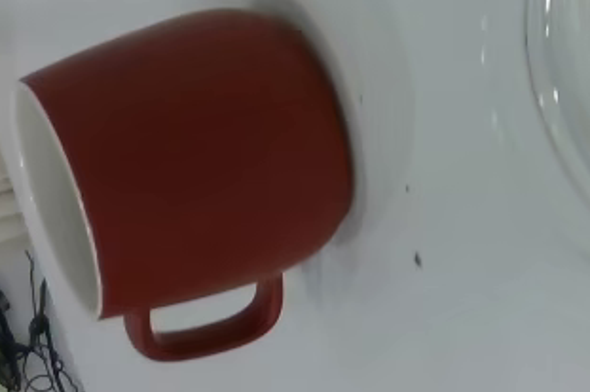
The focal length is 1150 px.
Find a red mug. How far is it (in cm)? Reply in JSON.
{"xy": [184, 154], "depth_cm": 34.2}
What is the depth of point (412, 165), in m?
0.34
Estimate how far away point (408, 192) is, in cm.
35.0
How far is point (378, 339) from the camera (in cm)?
40.1
